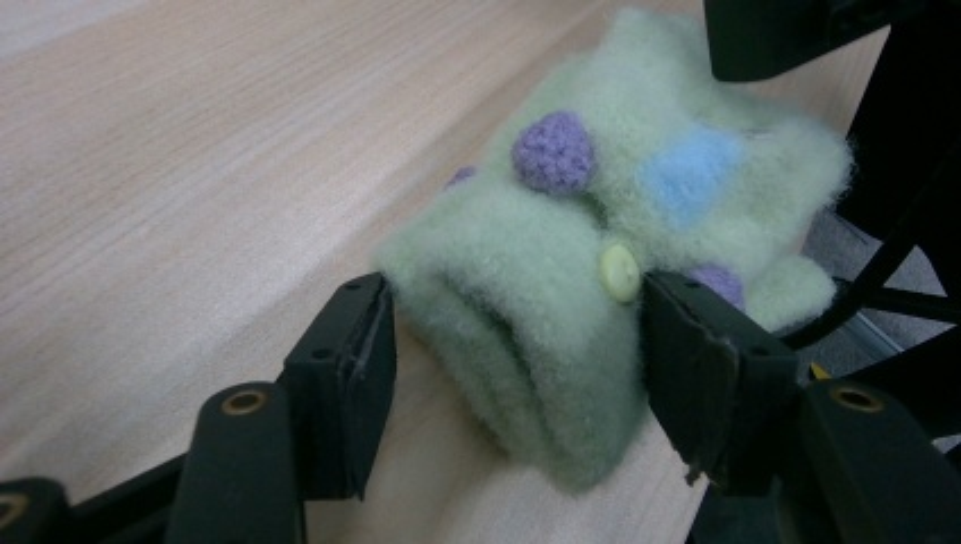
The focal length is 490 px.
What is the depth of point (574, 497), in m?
0.114
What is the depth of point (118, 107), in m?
0.112
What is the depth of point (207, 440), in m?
0.056
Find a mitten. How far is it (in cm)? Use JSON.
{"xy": [590, 261], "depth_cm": 9.4}
